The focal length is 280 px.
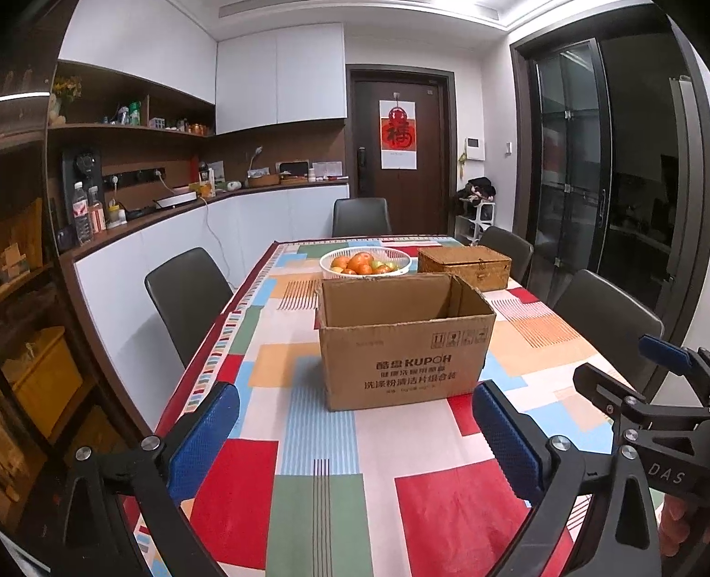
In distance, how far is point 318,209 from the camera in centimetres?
208.8

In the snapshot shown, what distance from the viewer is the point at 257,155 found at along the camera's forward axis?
2.123 meters

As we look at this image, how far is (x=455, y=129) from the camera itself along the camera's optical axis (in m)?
2.133

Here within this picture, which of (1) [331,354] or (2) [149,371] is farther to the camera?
(2) [149,371]

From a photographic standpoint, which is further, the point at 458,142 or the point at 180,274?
the point at 458,142

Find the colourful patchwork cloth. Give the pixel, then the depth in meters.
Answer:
(312, 450), 0.325 meters

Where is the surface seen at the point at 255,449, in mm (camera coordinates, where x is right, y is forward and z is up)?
(-136, 322, -217)

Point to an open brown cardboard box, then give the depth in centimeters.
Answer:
(404, 358), 35.2 centimeters

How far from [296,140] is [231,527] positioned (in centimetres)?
245.0

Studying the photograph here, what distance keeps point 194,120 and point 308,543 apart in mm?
2669

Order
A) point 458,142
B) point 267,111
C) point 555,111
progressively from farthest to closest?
point 458,142 > point 267,111 > point 555,111

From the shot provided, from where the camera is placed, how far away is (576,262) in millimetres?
1372

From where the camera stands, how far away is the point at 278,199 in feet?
6.664

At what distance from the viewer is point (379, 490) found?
268 millimetres

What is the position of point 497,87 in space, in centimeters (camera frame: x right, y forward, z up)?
(118.7, 170.2, 171.0)

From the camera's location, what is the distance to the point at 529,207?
177.6 centimetres

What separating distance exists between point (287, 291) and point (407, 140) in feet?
7.140

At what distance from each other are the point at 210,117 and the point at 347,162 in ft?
4.134

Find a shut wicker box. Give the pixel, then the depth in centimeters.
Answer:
[464, 266], 70.4 centimeters

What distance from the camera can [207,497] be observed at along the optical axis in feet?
0.788
